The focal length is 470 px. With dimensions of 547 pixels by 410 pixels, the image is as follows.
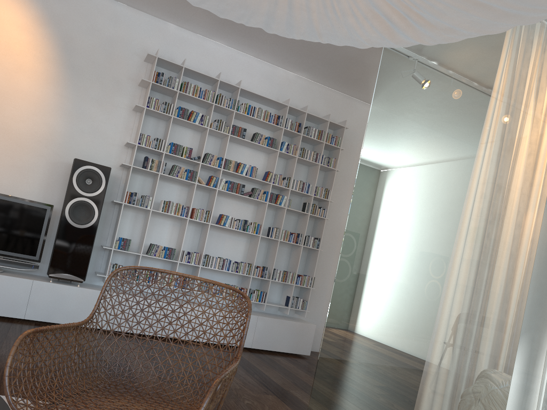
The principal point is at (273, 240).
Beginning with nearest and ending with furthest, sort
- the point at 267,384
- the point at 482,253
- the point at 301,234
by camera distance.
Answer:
the point at 482,253 < the point at 267,384 < the point at 301,234

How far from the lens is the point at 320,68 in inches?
181

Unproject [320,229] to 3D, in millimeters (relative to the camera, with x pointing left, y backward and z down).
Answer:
(-483, -4881, -116)

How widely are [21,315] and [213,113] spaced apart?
2425 millimetres

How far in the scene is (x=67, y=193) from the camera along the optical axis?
374 cm

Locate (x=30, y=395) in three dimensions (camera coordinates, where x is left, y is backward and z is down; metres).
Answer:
(0.83, -1.61, 0.53)

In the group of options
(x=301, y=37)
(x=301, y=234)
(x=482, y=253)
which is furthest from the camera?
(x=301, y=234)

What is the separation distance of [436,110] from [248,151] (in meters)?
2.76

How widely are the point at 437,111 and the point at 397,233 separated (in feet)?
1.88

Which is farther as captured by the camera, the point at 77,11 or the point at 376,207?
the point at 77,11

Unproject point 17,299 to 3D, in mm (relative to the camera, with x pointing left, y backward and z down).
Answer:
(1950, -3603, 448)

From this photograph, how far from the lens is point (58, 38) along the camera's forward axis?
3.95m

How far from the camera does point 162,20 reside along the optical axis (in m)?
4.28

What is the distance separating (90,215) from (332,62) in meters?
2.57

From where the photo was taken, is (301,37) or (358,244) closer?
(301,37)

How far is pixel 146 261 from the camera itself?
433cm

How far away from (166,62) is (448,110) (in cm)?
287

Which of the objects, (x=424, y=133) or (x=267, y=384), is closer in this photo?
(x=424, y=133)

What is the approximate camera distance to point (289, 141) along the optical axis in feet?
16.0

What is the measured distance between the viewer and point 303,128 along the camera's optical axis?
15.3 ft

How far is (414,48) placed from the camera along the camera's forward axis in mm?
2370

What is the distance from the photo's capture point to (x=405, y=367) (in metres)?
1.96

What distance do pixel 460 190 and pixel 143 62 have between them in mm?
3338
